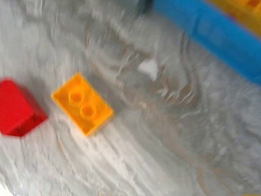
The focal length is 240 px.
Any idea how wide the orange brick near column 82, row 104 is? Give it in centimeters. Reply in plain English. From the image, the width of the orange brick near column 82, row 104 is estimated at 3.1 centimeters.
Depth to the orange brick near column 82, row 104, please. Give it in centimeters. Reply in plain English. The camera sees the orange brick near column 82, row 104 at a depth of 20.7 centimeters.
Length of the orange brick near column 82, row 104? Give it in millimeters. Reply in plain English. The actual length of the orange brick near column 82, row 104 is close to 49 millimeters.
